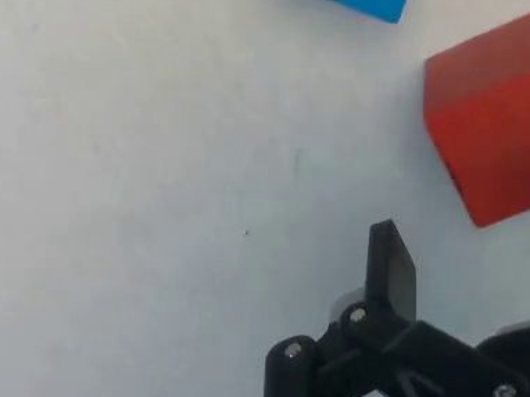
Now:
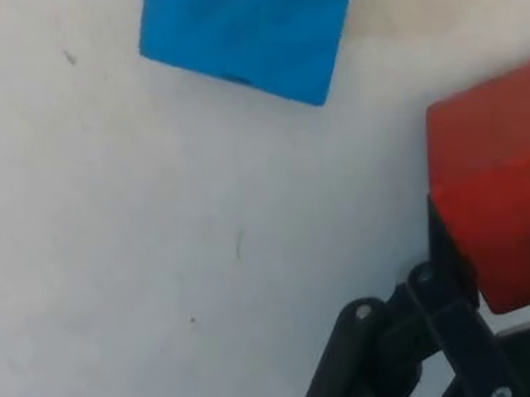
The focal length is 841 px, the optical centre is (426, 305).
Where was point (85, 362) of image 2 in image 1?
[144, 266]
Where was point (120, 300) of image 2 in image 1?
[183, 208]
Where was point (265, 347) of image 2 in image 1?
[309, 265]
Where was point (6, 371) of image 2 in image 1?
[71, 268]
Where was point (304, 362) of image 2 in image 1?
[343, 283]
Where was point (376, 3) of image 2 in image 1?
out of view
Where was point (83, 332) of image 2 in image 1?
[146, 236]
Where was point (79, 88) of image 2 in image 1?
[173, 3]
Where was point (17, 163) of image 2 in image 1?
[108, 69]
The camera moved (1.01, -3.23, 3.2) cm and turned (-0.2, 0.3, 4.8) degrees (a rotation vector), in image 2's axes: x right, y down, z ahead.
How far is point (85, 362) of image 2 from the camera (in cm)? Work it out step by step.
In image 1: (144, 266)
Lens distortion: small
Corrected for the turn = (144, 266) rotated by (0.2, -0.3, -4.8) degrees = (137, 287)
Shift in y = 287 - 362 = -75 px
Pixels from centre = 287 - 305 = -18 px
Depth = (focal length · move down - pixels from centre · move ahead) / shift = (841 · (-3.23) - (-18) · 3.2) / (-75) = (-2716.43 - (-57.6)) / (-75) = -2658.83 / (-75) = 35.5 cm
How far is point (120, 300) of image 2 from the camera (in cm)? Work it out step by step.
In image 1: (183, 208)
Lens distortion: small
Corrected for the turn = (183, 208) rotated by (0.2, -0.3, -4.8) degrees = (171, 226)
Shift in y = 226 - 300 = -74 px
Pixels from centre = 226 - 305 = -79 px
Depth = (focal length · move down - pixels from centre · move ahead) / shift = (841 · (-3.23) - (-79) · 3.2) / (-74) = (-2716.43 - (-252.8)) / (-74) = -2463.63 / (-74) = 33.3 cm
